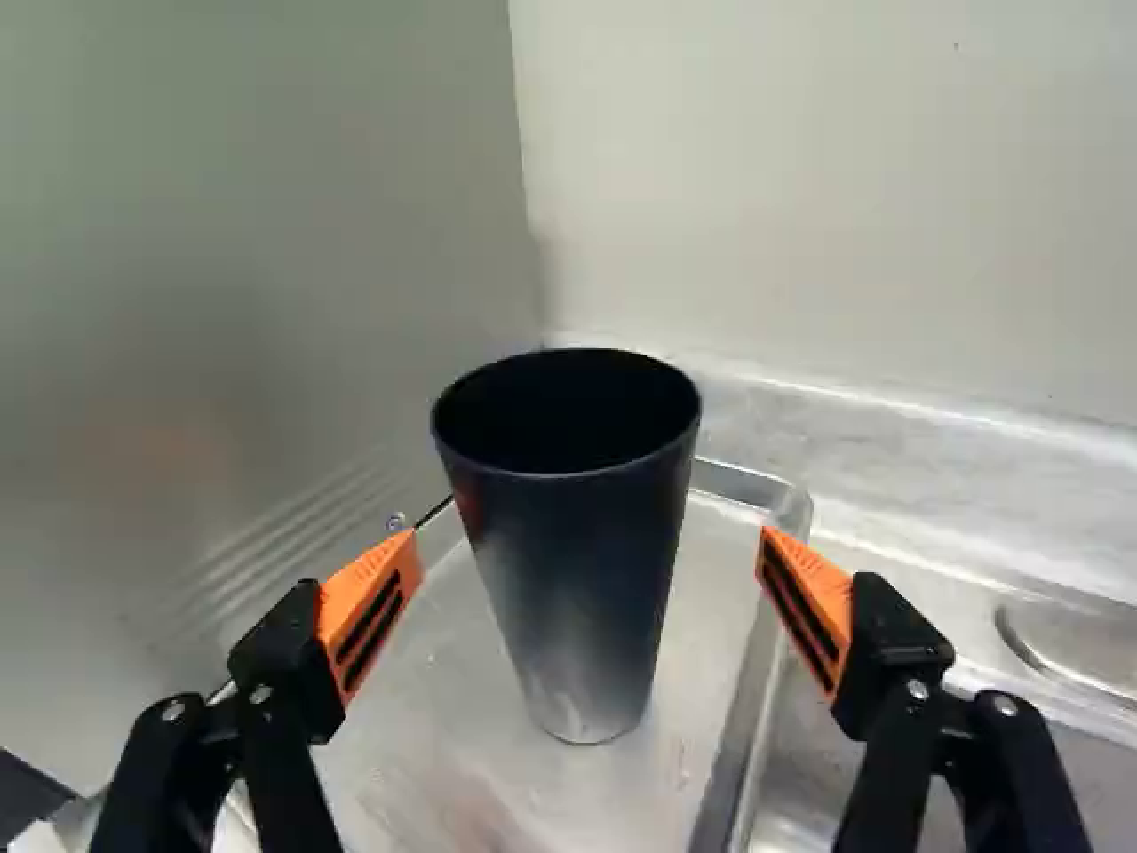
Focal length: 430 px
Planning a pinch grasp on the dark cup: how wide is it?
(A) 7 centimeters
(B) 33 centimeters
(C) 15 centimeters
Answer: A
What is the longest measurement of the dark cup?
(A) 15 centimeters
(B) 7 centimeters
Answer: A
